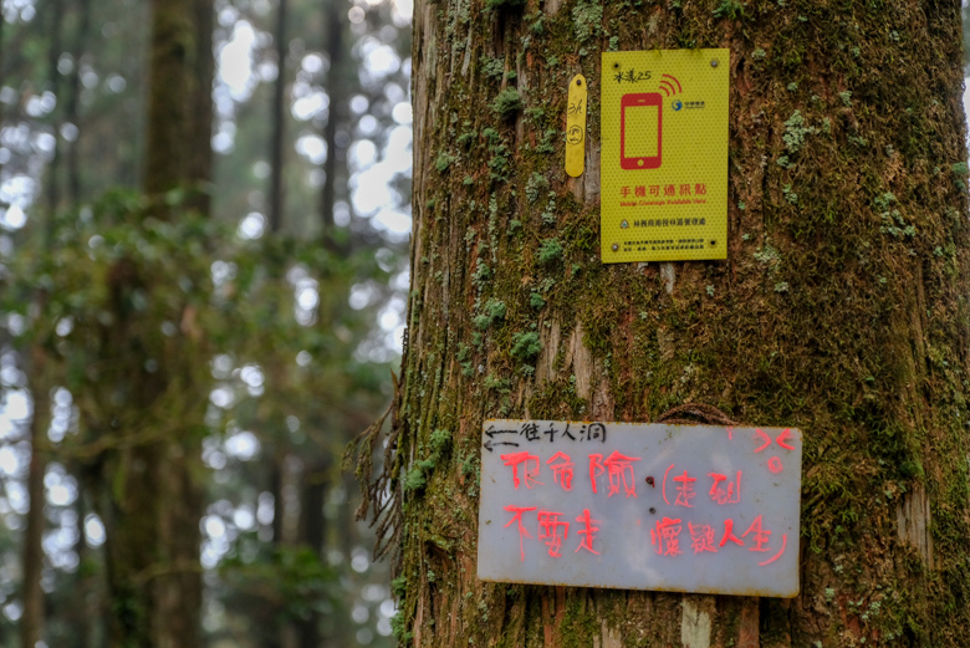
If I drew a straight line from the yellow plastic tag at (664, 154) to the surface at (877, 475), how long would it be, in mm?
Around 359 millimeters, point to point.
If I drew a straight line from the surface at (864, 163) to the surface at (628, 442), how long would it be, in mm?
Around 348 millimeters, point to point.
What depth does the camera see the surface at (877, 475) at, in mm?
The camera is 1121 millimeters from the surface at (877, 475).
